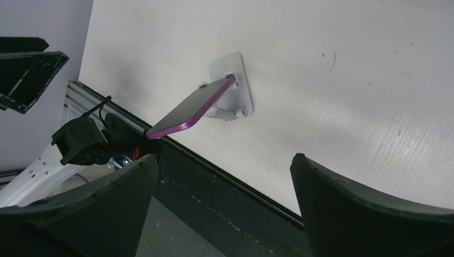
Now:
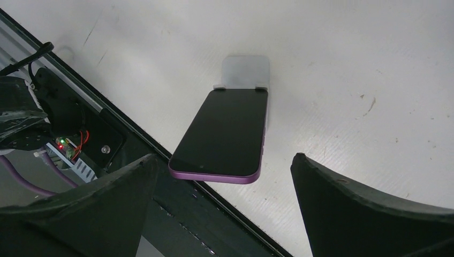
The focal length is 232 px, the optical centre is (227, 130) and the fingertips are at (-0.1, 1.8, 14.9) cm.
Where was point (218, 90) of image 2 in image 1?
[201, 87]
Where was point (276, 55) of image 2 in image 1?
[245, 49]
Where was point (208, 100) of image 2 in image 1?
[190, 95]
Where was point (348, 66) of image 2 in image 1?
[303, 35]
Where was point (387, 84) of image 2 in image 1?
[342, 37]
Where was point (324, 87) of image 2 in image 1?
[288, 59]
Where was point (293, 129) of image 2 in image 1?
[274, 102]
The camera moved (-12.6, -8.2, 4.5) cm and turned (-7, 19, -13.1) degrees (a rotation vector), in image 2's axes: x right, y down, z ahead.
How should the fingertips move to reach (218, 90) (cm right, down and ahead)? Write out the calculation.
Same point in image 1: (201, 87)
Lens distortion: small
With the camera's turn undone = (201, 87) rotated by (7, -19, 13.1) degrees = (131, 36)
Disparity in x = 131 − 218 = -87 px
Pixels from centre = 131 − 227 = -96 px
Depth = (focal length × move right − pixels from centre × move ahead) ÷ disparity = (232 × (-12.6) − (-96) × 4.5) ÷ (-87) = (-2923.2 − (-432)) ÷ (-87) = -2491.2 ÷ (-87) = 28.6 cm
Right of the camera = (x − centre x) × depth ÷ focal length = (218 − 227) × 28.6 ÷ 232 = -1.1 cm
Down from the camera = (y − centre y) × depth ÷ focal length = (90 − 130) × 28.6 ÷ 232 = -4.9 cm
Offset = (right, down, depth) − fingertips = (-1.1, -4.9, 28.6) − (-0.1, 1.8, 14.9) = (-1.0, -6.7, 13.7) cm
Between the fingers? no
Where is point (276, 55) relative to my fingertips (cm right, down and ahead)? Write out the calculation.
Same point in image 1: (245, 49)
Lens distortion: small
With the camera's turn undone = (245, 49) rotated by (7, -19, 13.1) degrees = (189, 12)
Disparity in x = 189 − 276 = -87 px
Pixels from centre = 189 − 227 = -38 px
Depth = (focal length × move right − pixels from centre × move ahead) ÷ disparity = (232 × (-12.6) − (-38) × 4.5) ÷ (-87) = (-2923.2 − (-171)) ÷ (-87) = -2752.2 ÷ (-87) = 31.6 cm
Right of the camera = (x − centre x) × depth ÷ focal length = (276 − 227) × 31.6 ÷ 232 = 6.7 cm
Down from the camera = (y − centre y) × depth ÷ focal length = (55 − 130) × 31.6 ÷ 232 = -10.2 cm
Offset = (right, down, depth) − fingertips = (6.7, -10.2, 31.6) − (-0.1, 1.8, 14.9) = (6.8, -12.0, 16.7) cm
Between the fingers? no
